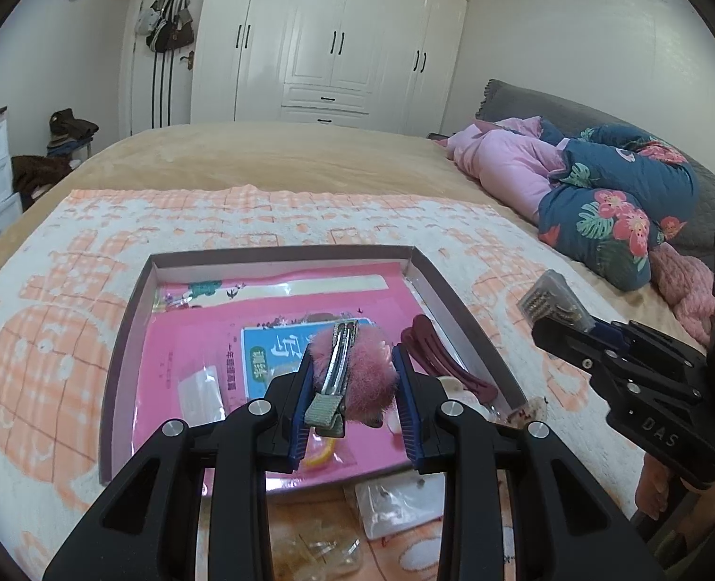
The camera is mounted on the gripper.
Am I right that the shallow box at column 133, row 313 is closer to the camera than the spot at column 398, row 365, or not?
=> Nope
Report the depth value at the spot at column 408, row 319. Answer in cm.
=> 29.5 cm
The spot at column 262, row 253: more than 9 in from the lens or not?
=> Yep
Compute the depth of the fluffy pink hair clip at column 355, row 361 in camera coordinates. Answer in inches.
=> 3.7 in
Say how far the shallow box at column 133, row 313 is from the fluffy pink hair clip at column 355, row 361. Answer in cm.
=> 20.9 cm
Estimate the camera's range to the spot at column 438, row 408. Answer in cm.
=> 7.8 cm
